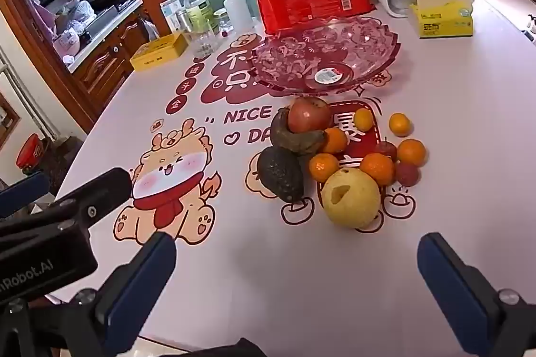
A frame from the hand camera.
What camera-frame translation would place the dark avocado at column 281, row 173 exactly where the red apple at column 310, row 113 is (left/right, up/down, forward/back)? (in mm)
right: 39mm, then up: 83mm, then forward: 47mm
width of the dark avocado less than 30mm?
no
